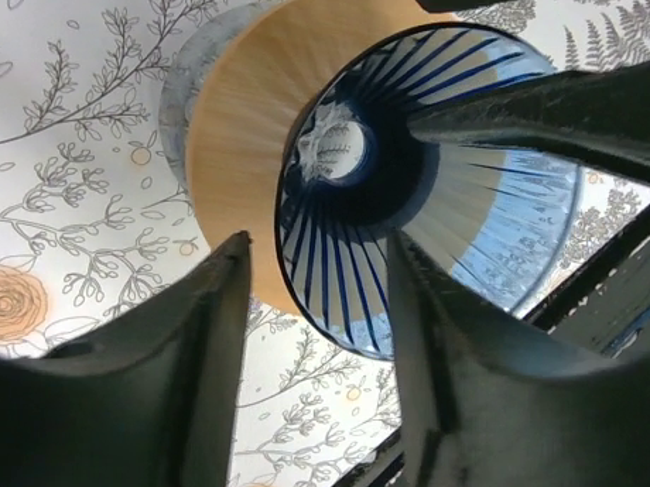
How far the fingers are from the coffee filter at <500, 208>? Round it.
roughly 3 inches
